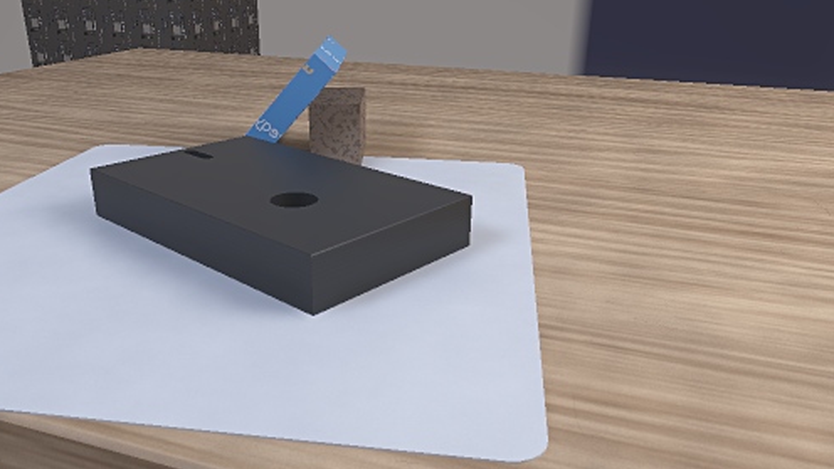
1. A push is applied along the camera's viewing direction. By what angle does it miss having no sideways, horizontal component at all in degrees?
69
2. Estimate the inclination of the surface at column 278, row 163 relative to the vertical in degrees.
90
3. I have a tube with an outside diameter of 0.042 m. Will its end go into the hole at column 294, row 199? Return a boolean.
False
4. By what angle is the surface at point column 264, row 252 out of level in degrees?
90
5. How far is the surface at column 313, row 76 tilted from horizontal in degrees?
90
